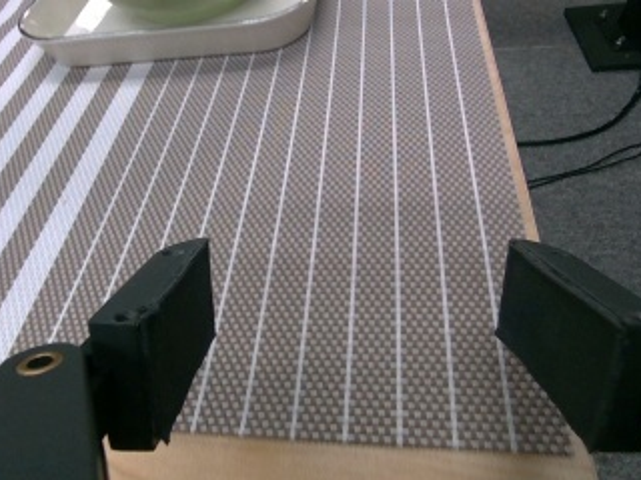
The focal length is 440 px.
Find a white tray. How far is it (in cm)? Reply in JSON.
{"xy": [99, 35], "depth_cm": 19.8}
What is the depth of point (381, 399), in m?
0.110
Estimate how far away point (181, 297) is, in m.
0.080
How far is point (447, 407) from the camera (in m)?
0.107
